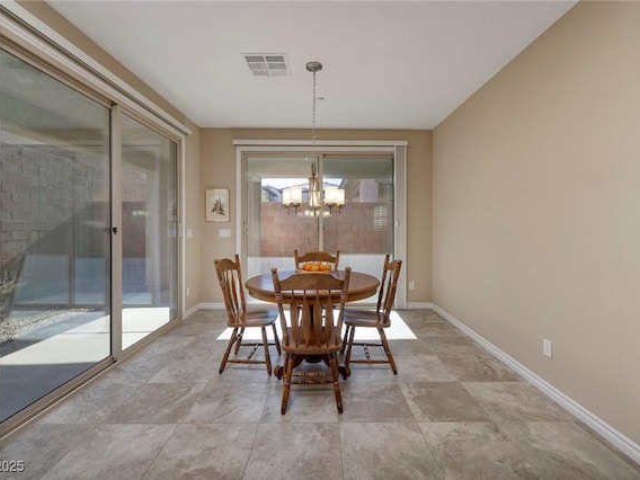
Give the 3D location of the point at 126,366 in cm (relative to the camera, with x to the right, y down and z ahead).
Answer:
(-169, 111, 264)

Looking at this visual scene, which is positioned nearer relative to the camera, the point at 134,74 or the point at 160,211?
the point at 134,74

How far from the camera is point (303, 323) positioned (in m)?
2.03

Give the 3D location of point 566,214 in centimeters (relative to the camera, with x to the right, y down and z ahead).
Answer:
(163, -17, 198)

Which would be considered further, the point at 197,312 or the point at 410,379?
the point at 197,312

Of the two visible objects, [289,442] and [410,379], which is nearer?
[289,442]

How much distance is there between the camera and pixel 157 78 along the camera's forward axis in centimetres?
292

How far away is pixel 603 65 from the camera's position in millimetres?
1710

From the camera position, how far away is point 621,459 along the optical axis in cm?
155

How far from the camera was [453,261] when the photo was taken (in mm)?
3791

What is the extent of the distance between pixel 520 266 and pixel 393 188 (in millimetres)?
2339

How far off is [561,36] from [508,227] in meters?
1.39

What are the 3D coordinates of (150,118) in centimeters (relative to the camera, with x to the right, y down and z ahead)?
(-177, -126, 314)

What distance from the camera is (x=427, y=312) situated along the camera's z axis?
428cm

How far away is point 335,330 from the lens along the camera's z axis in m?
2.21

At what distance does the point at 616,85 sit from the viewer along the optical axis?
164cm

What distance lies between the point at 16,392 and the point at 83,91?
7.00 ft

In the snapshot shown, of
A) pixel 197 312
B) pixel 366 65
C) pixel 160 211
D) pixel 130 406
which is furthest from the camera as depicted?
pixel 197 312

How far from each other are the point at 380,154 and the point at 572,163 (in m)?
2.76

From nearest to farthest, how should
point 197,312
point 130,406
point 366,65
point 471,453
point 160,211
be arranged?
1. point 471,453
2. point 130,406
3. point 366,65
4. point 160,211
5. point 197,312

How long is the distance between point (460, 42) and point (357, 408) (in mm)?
2782

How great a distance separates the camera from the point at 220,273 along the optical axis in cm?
234

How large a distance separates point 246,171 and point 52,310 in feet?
9.64
